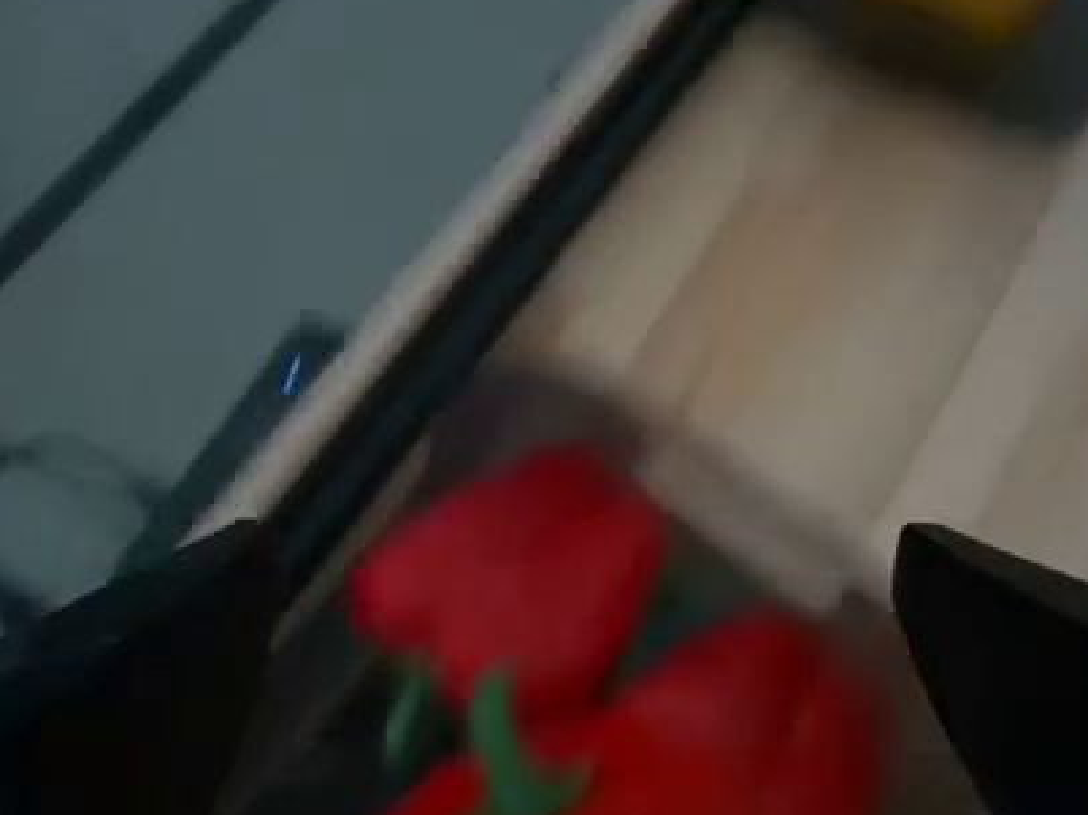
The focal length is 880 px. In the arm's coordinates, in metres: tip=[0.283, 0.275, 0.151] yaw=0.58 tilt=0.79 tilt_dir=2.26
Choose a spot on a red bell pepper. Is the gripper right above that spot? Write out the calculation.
Red bell pepper: at (507, 583)
Going straight down, the gripper lands at: (619, 673)
Offset right in the picture: about -0.023 m
Offset up in the picture: about 0.018 m
Picture right, in the arm's axes = (cos(yaw), sin(yaw)) = (cos(0.58), sin(0.58)) = (0.836, 0.548)
Picture up, in the arm's axes = (-sin(yaw), cos(yaw)) = (-0.548, 0.836)
Move = offset right * picture right + offset up * picture up = -0.023 * (0.836, 0.548) + 0.018 * (-0.548, 0.836) = (-0.029, 0.002) m
Target = tip + move = (0.283, 0.275) + (-0.029, 0.002) = (0.254, 0.277) m
Distance to move = sqrt((-0.029)^2 + 0.002^2) = 0.029 m
Lined up (within 0.02 m)? 0.029 >= 0.02, so no
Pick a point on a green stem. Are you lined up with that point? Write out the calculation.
Green stem: at (531, 794)
Going straight down, the gripper lands at: (619, 673)
Offset right in the picture: about -0.014 m
Offset up in the picture: about -0.025 m
Picture right, in the arm's axes = (cos(yaw), sin(yaw)) = (cos(0.58), sin(0.58)) = (0.836, 0.548)
Picture up, in the arm's axes = (-sin(yaw), cos(yaw)) = (-0.548, 0.836)
Move = offset right * picture right + offset up * picture up = -0.014 * (0.836, 0.548) + (-0.025) * (-0.548, 0.836) = (0.002, -0.029) m
Target = tip + move = (0.283, 0.275) + (0.002, -0.029) = (0.285, 0.246) m
Distance to move = sqrt(0.002^2 + (-0.029)^2) = 0.029 m
Lined up (within 0.02 m)? 0.029 >= 0.02, so no
